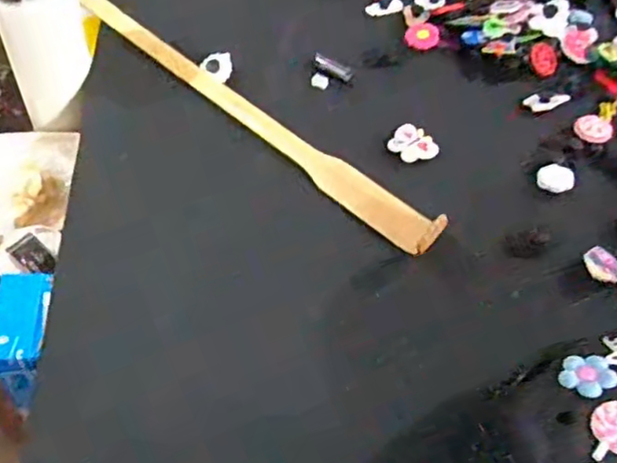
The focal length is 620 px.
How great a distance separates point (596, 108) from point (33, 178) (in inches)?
17.50

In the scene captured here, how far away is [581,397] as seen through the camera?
28.6cm

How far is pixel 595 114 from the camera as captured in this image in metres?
0.49

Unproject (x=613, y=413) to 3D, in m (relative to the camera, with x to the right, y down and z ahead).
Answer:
(0.134, 0.082, 0.277)

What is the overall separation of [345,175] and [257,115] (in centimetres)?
8.7

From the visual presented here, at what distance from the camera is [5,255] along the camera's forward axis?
44.6cm

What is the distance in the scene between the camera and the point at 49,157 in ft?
1.69

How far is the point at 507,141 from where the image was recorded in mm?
483

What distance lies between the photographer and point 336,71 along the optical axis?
1.707 feet

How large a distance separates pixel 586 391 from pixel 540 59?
1.050 ft

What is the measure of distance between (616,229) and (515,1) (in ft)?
0.77

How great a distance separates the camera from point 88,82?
522 mm

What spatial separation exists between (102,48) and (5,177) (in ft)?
0.45

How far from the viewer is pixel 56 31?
0.49 meters

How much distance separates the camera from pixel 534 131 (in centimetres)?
48.9

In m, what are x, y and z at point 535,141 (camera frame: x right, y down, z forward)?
(0.164, -0.062, 0.483)

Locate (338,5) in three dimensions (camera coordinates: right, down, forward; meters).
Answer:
(0.024, -0.198, 0.592)
